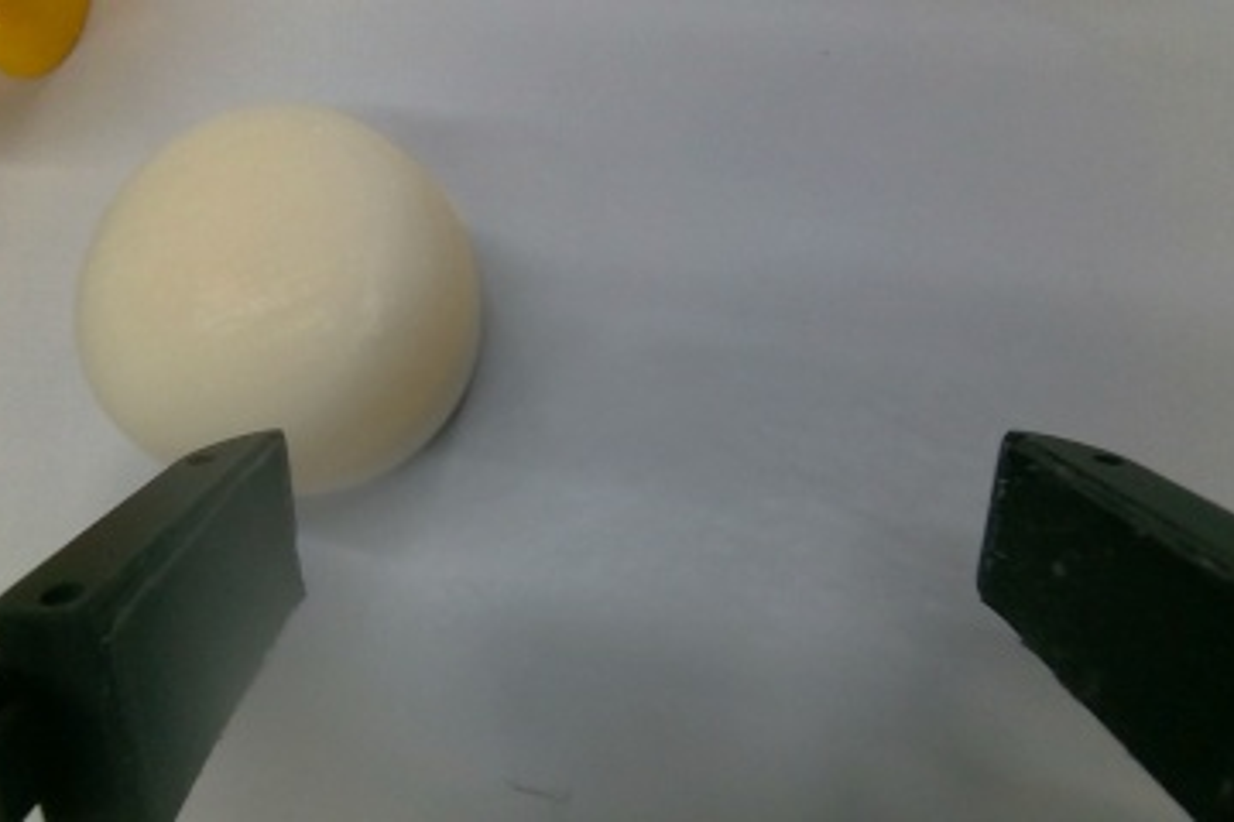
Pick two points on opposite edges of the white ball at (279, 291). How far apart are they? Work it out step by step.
True span ≈ 6.5 cm
Opposite edges: (95, 248), (479, 339)
Apparent span = √((479 - 95)² + (339 - 248)²) = 395 px
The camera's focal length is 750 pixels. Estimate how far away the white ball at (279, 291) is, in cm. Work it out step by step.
Distance from the camera = focal length · true span / apparent span = 750 · 6.5 / 395 = 12.3 cm
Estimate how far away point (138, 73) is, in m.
0.180
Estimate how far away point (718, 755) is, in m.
0.123
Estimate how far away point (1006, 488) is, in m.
0.085
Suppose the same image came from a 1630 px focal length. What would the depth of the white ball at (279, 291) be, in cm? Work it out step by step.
Distance from the camera = focal length · true span / apparent span = 1630 · 6.5 / 395 = 26.8 cm
